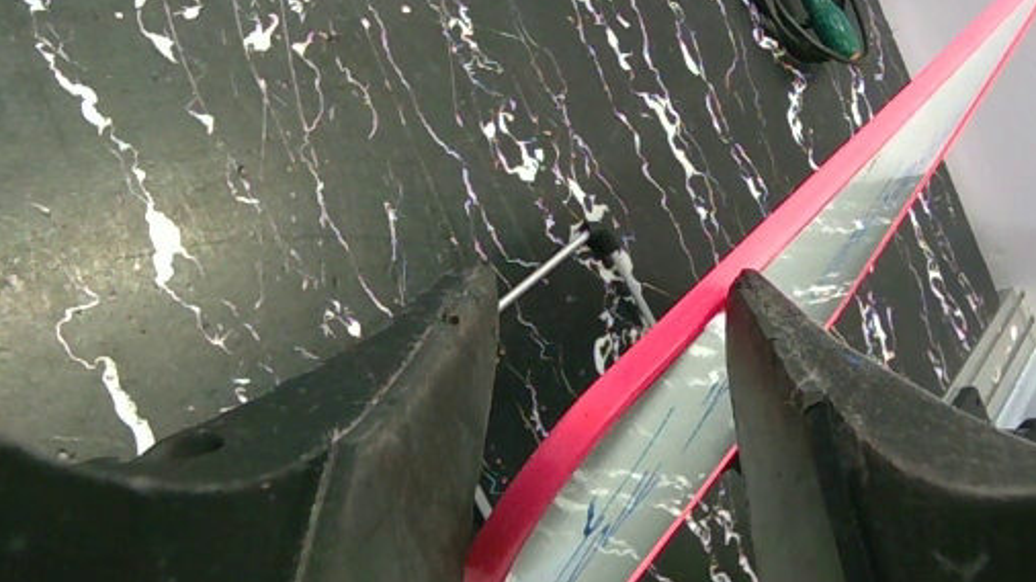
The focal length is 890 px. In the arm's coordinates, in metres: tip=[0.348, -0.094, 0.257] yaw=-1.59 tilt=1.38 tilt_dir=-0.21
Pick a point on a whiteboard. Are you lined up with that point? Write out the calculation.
Whiteboard: pixel (877, 162)
Spot straight below the gripper: (110, 416)
Gap right in the picture ≈ 0.075 m
Gap up in the picture ≈ 0.041 m
Picture right, in the arm's axes = (cos(yaw), sin(yaw)) = (cos(-1.59), sin(-1.59)) = (-0.019, -1.000)
Picture up, in the arm's axes = (-sin(yaw), cos(yaw)) = (1.000, -0.019)
Move = gap right · picture right + gap up · picture up = 0.075 · (-0.019, -1.000) + 0.041 · (1.000, -0.019) = (0.040, -0.076) m
New position = tip + move = (0.348, -0.094) + (0.040, -0.076) = (0.388, -0.170) m
Length of the move = √(0.040² + (-0.076)²) = 0.086 m
Lined up (within 0.02 m)? 0.086 ≥ 0.02, so no
